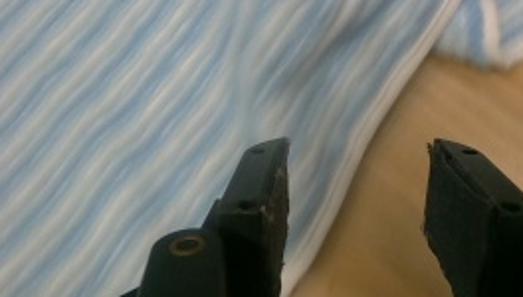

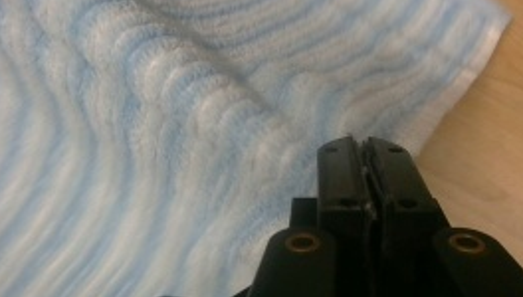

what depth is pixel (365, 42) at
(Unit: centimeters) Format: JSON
{"value_cm": 20.6}
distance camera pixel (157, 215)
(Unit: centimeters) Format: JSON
{"value_cm": 18.9}
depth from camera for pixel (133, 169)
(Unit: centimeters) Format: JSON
{"value_cm": 19.3}
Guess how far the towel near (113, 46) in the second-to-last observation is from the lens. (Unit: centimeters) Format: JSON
{"value_cm": 20.1}
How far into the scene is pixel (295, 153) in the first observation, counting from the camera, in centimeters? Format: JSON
{"value_cm": 17.5}
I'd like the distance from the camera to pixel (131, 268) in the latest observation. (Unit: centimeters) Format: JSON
{"value_cm": 18.8}
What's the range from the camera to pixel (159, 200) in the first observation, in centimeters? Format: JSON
{"value_cm": 18.0}
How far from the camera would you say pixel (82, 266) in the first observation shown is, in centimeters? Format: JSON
{"value_cm": 17.9}
